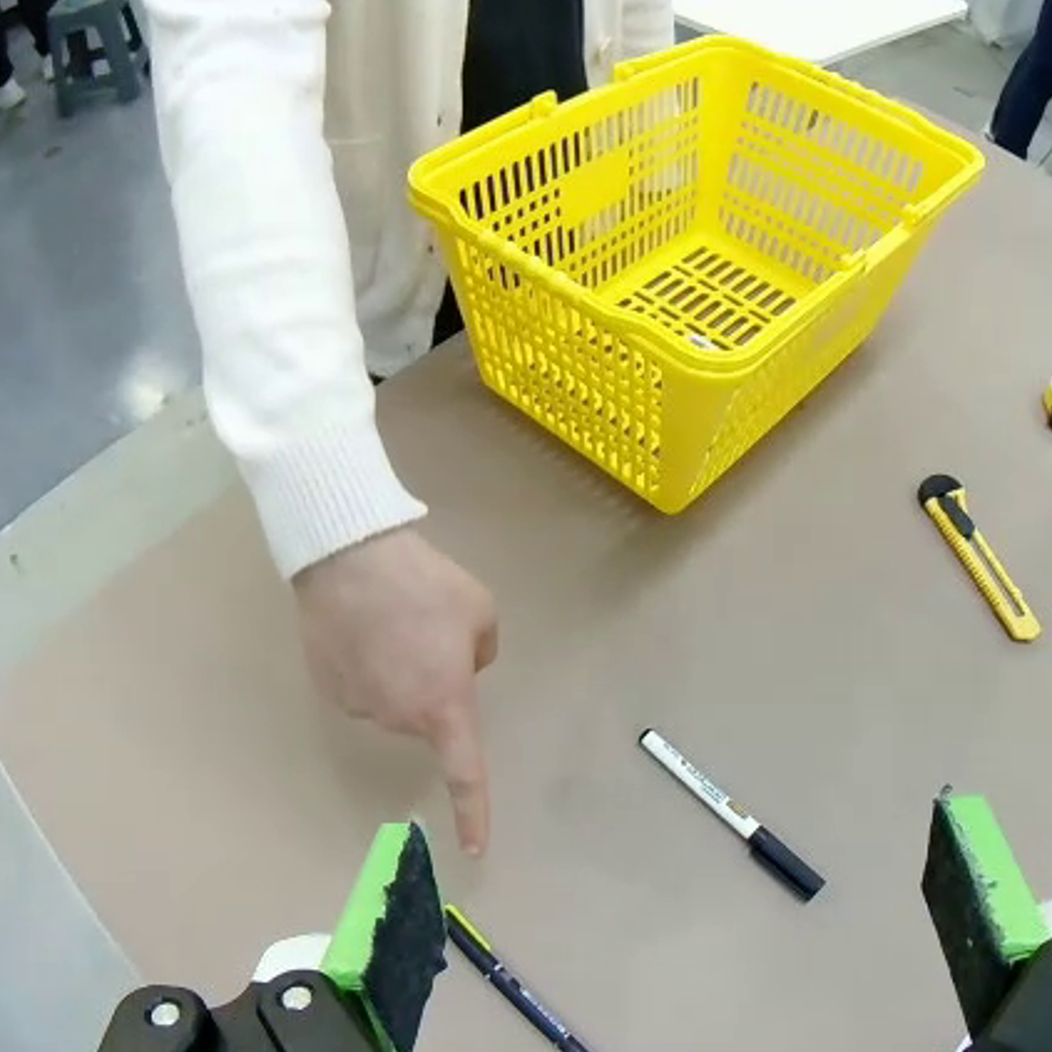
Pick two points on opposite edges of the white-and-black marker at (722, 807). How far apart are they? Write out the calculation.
True size ≈ 13.6 cm
Opposite edges: (641, 733), (814, 891)
Size in pixels = √((814 − 641)² + (891 − 733)²) = 234 px
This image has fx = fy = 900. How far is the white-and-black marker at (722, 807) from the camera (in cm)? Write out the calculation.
Depth = focal length × true size ÷ size in pixels = 900 × 13.6 ÷ 234 = 52.3 cm
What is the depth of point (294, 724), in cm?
50.5
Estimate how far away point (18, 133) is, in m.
2.447
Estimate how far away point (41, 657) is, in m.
0.504
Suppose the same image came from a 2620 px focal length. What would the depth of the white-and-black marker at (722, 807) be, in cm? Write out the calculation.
Depth = focal length × true size ÷ size in pixels = 2620 × 13.6 ÷ 234 = 152.3 cm
